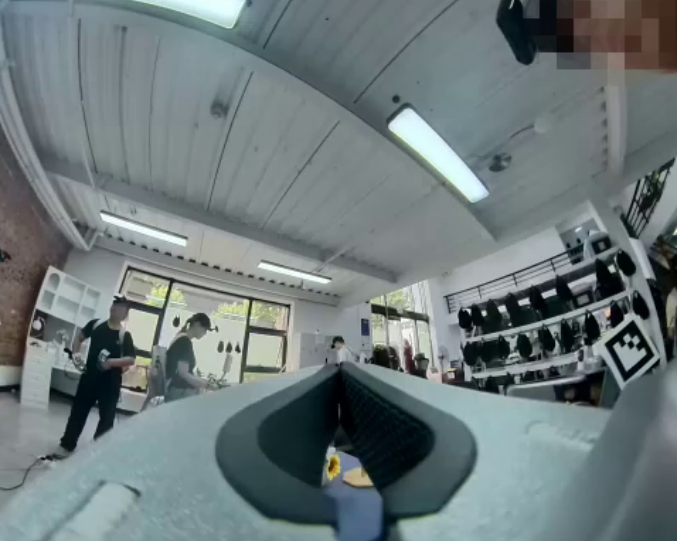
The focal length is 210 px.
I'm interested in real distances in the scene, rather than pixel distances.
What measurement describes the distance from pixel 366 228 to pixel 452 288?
5.682m

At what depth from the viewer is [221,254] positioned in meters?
3.443

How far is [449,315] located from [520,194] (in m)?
5.050

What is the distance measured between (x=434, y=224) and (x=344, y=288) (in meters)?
2.805

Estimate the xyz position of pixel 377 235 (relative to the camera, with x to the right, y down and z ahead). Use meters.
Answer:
(0.547, -0.488, 2.946)

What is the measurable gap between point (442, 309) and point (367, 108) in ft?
20.572

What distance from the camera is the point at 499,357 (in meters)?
1.931

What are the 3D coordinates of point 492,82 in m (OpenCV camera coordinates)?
(1.141, -1.377, 1.038)

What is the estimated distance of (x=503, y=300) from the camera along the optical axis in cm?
209.5

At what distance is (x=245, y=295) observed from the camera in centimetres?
452.3

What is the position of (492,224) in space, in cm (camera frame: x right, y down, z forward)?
(221.2, -64.3, 264.1)

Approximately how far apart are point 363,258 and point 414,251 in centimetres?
85.6

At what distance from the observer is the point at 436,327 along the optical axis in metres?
5.833

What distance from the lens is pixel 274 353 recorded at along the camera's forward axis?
4.557 metres

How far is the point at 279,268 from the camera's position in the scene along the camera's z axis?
3.038 metres

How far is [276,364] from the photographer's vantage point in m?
4.509

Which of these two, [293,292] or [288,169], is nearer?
[288,169]

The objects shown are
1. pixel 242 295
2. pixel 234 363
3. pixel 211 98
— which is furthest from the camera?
pixel 242 295

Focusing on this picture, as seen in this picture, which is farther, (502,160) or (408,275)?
(408,275)

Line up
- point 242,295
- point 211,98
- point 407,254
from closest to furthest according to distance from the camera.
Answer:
point 211,98 < point 407,254 < point 242,295

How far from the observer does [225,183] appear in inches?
78.95

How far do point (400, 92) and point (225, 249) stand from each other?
3.257 metres

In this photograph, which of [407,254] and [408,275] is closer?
[407,254]
